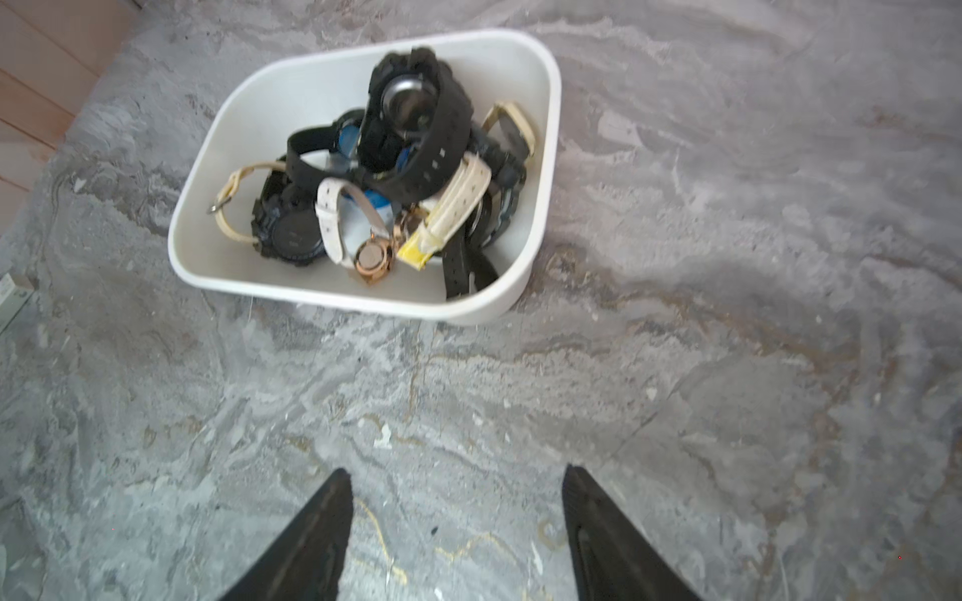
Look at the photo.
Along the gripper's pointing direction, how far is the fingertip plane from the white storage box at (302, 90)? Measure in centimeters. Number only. 24.0
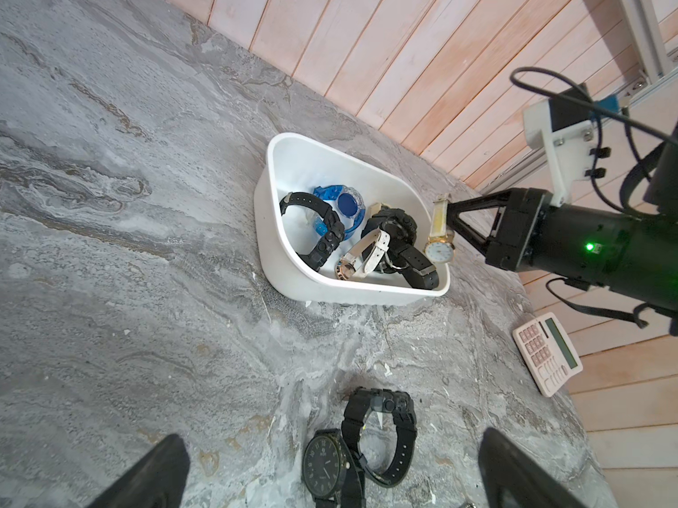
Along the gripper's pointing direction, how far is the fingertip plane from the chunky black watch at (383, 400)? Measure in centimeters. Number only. 12.1
